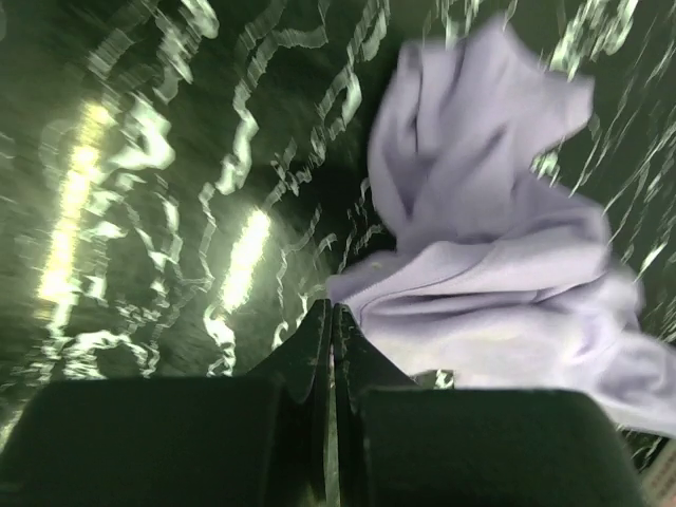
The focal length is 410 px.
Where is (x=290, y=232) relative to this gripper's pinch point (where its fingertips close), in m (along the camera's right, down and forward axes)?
(-0.032, -0.037, 0.143)

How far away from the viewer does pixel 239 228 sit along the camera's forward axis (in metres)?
0.280

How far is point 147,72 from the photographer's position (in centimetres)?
23.2

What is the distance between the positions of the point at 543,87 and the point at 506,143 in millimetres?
57

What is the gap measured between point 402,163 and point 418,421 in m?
0.272

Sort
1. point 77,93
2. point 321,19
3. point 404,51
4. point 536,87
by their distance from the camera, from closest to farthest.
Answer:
point 77,93, point 321,19, point 404,51, point 536,87

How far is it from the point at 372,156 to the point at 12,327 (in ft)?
0.846

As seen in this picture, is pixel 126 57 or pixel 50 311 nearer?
pixel 126 57

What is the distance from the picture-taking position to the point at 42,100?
0.221m

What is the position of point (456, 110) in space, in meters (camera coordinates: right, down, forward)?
(0.081, -0.101, 0.282)

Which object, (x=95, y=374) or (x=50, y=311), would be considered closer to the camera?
(x=50, y=311)

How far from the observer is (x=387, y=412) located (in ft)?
0.107

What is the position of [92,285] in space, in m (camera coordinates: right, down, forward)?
(-0.159, 0.018, 0.263)

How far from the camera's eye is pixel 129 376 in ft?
0.957

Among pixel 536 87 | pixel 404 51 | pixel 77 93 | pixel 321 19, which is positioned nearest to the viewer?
pixel 77 93

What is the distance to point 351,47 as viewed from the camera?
10.28 inches

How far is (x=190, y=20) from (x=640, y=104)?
0.364m

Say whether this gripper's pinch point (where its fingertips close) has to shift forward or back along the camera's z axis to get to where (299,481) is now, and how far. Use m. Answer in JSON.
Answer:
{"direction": "back", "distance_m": 0.089}

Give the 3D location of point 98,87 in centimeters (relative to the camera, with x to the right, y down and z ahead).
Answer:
(-13.4, -9.5, 22.7)

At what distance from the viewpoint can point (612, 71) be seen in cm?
33.0

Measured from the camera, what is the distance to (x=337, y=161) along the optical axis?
28.5 centimetres

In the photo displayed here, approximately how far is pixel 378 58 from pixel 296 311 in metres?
0.187

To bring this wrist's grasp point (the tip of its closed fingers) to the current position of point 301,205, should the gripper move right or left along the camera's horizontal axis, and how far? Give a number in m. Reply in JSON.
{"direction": "left", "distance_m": 0.025}

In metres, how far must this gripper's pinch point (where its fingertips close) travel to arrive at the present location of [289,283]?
0.161

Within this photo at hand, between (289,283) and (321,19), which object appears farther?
(289,283)

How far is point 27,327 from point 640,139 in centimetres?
50.2

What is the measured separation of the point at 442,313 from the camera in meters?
0.259
